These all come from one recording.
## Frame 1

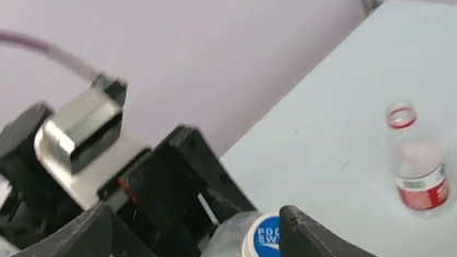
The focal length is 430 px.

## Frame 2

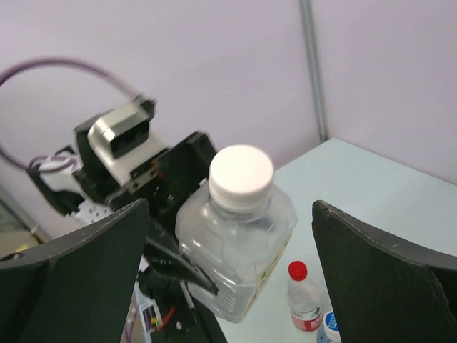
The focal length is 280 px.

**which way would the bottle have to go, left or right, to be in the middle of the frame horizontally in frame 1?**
left

